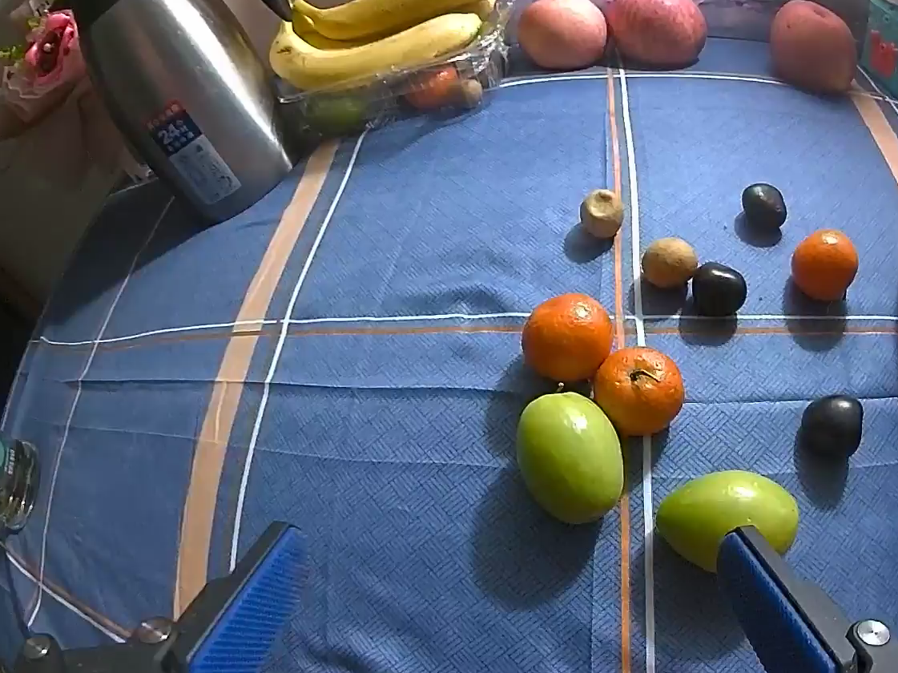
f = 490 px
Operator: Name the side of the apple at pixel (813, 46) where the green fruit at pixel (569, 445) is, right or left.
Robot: left
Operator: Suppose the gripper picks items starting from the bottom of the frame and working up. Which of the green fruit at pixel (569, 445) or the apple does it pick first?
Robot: the green fruit
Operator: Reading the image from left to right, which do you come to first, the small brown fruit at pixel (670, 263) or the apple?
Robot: the small brown fruit
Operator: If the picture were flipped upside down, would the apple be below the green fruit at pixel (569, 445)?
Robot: yes
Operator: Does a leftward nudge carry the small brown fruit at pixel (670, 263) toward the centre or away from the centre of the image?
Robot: toward the centre
